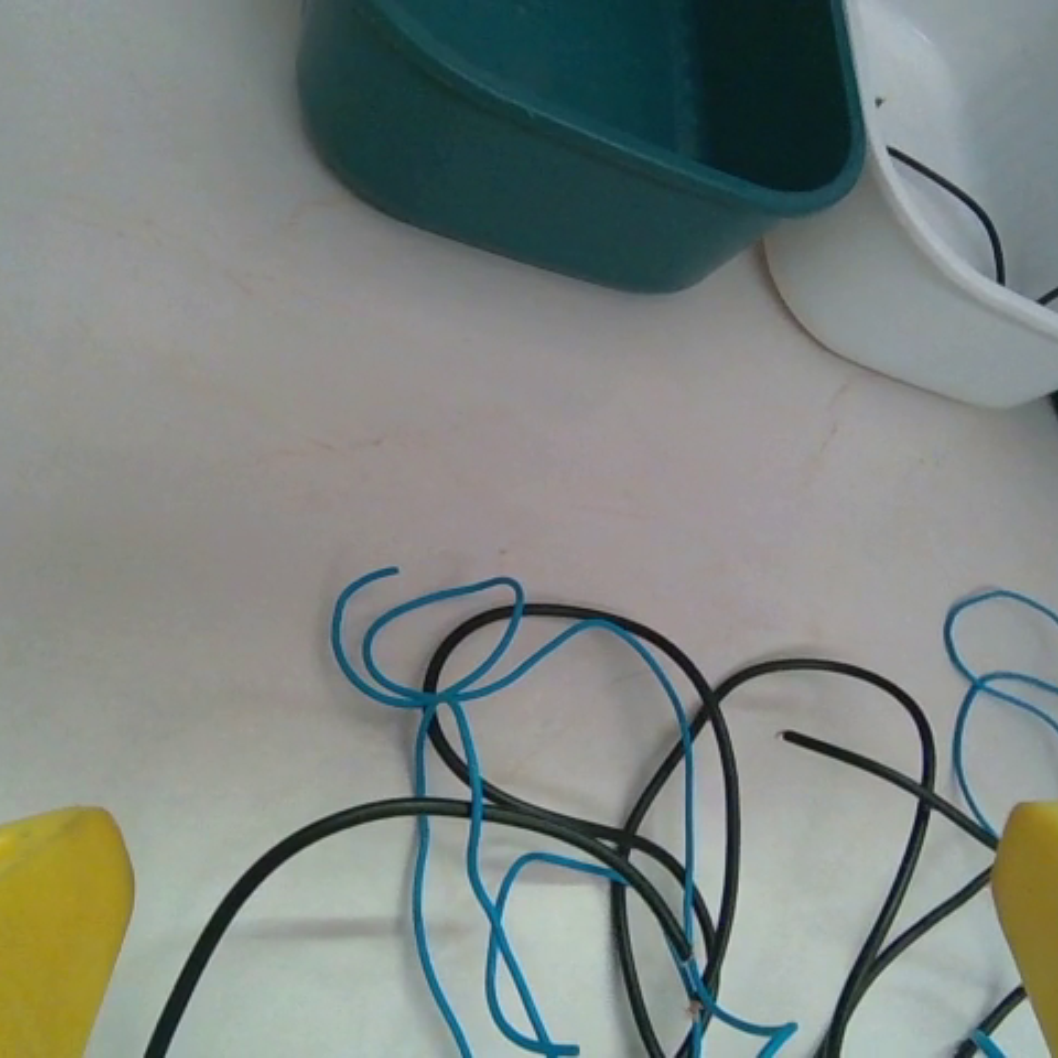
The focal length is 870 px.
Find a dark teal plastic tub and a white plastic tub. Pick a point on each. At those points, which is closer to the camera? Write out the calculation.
Dark teal plastic tub: pixel (605, 142), depth ≈ 20.3 cm
White plastic tub: pixel (992, 89), depth ≈ 41.2 cm
Comparison: 20.3 < 41.2
Closer: dark teal plastic tub
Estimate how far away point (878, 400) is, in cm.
32.2
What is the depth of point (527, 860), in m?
0.199
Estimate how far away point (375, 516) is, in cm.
21.3
